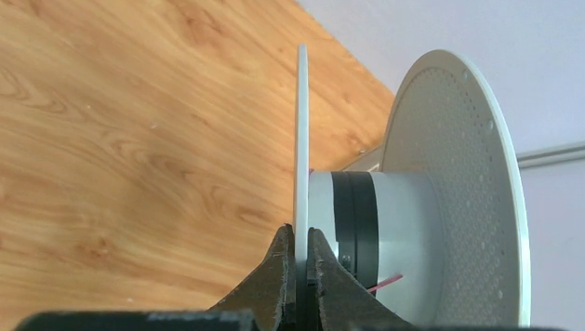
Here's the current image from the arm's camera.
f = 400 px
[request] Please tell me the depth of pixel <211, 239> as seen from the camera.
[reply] 17.5 in.
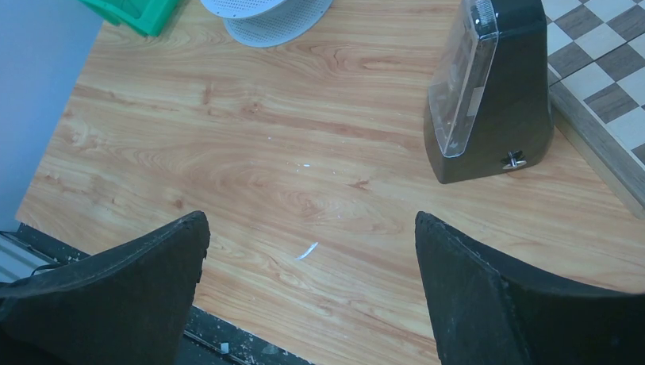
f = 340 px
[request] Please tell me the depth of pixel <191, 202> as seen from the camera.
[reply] 18.6 in.
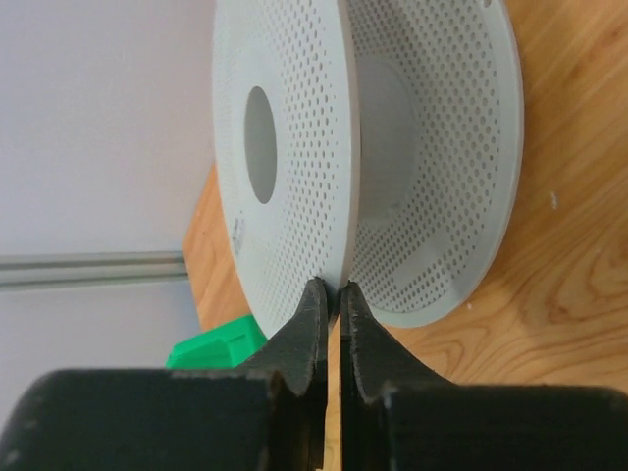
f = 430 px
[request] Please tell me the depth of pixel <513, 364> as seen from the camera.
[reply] 7.1 in.
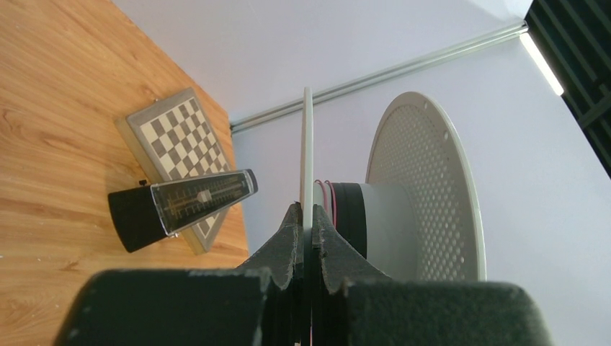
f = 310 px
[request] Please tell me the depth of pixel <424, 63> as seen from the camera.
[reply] 37.3 in.
